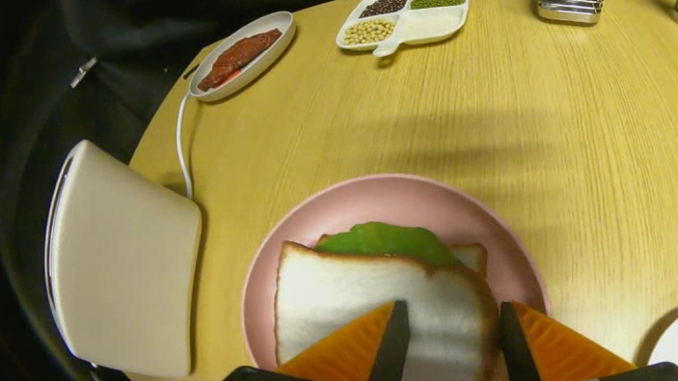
**Is point x=539, y=255 in front of point x=467, y=325, as seen from the camera? Answer yes or no.**
no

**Depth-wise, which is further back, the top bread slice seen at x=368, y=300 or point x=392, y=55?**
point x=392, y=55

**In the actual world, the top bread slice seen at x=368, y=300 is how far from point x=539, y=255? Use cm.**
10.7

**Calculate the distance from point x=392, y=55 to point x=467, y=325. Use cm.**
30.5

**Compute the depth of point x=600, y=31 in camera coordinates. Use cm.**
20.7

